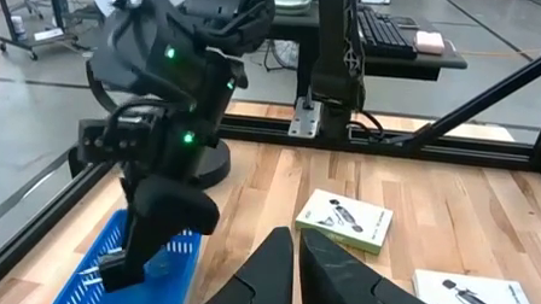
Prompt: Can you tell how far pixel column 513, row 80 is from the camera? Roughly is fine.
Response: 63 cm

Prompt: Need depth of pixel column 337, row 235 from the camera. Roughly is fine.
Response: 51 cm

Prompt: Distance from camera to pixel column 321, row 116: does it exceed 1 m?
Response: no

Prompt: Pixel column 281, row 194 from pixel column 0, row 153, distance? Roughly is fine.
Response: 224 cm

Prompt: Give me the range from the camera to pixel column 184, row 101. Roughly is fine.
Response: 31 cm

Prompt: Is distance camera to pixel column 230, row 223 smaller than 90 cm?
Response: yes

